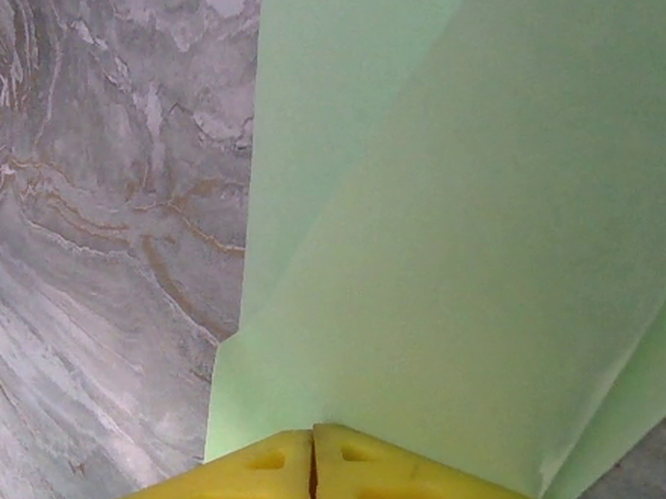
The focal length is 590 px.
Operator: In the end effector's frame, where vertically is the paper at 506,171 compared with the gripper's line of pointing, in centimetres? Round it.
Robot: 5 cm up
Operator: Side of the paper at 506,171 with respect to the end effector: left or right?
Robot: right
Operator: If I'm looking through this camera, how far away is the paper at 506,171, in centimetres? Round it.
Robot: 7 cm
